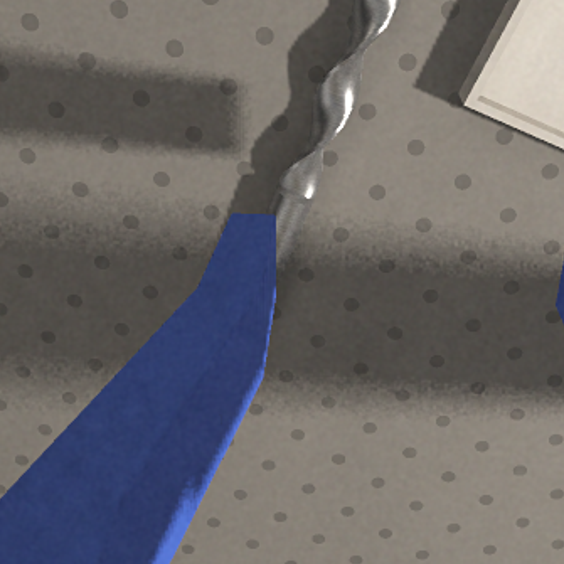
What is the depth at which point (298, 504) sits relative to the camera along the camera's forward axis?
0.30 metres

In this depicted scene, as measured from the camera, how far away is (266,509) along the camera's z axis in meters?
0.30

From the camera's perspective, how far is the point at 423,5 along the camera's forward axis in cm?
20.2

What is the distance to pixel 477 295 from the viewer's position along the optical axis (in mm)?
246

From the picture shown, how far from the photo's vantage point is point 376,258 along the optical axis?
0.795 feet

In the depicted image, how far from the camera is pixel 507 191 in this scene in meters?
0.23

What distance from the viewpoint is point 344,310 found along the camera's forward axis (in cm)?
25.3

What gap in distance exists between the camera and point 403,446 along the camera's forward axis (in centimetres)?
28.0

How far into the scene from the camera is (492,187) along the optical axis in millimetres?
228
